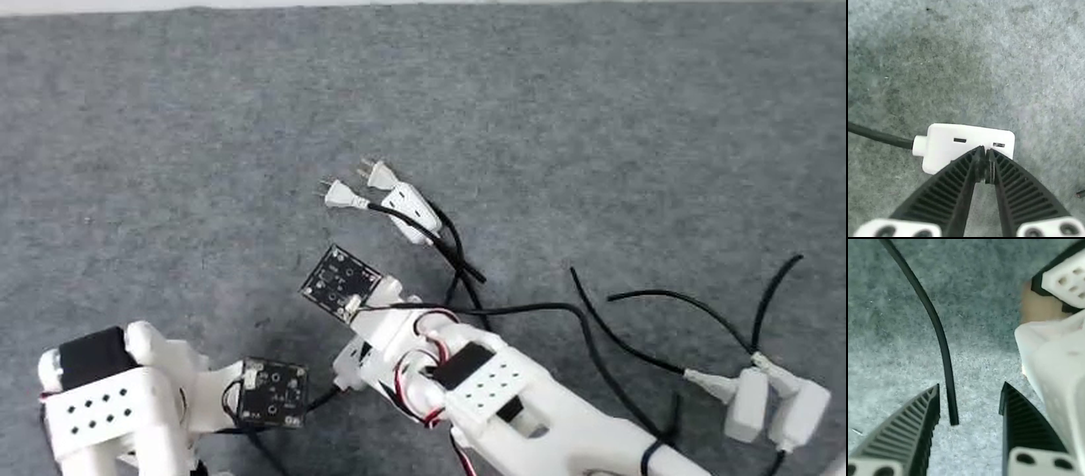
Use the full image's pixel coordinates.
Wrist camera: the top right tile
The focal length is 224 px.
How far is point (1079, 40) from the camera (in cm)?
16.2
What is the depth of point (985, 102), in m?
0.15
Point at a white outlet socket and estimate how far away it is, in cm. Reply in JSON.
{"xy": [945, 145], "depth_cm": 13.4}
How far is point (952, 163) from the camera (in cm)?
10.9
